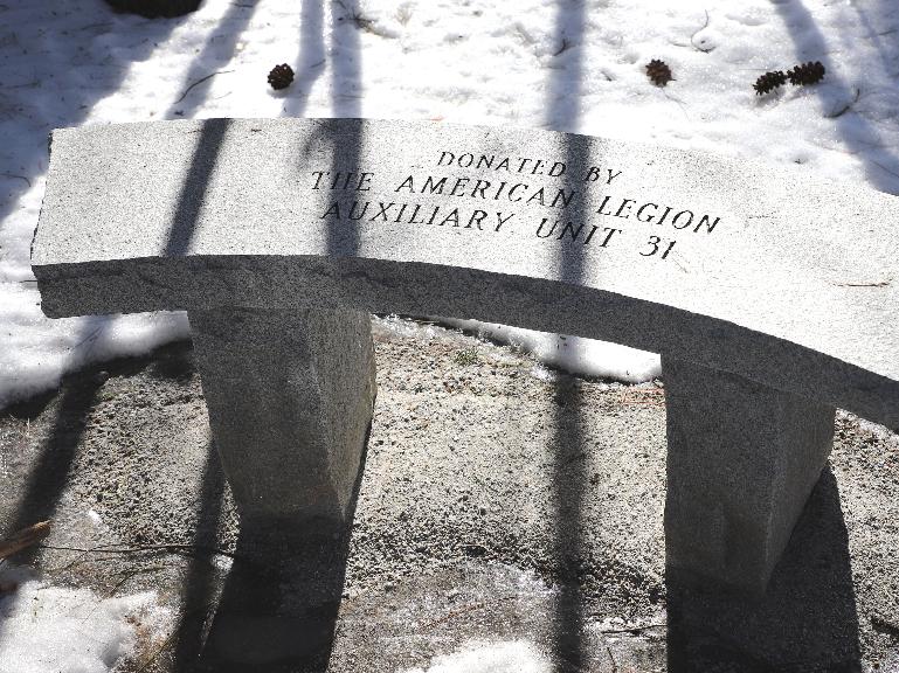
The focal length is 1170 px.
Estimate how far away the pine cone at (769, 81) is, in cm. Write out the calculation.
Edges: (753, 89), (785, 74)
True size ~ 14.4 cm
Size in pixels = sqrt((785 - 753)**2 + (89 - 74)**2) = 35 px
Distance from the camera = focal length * true size / size in pixels = 1170 * 14.4 / 35 = 481.4 cm
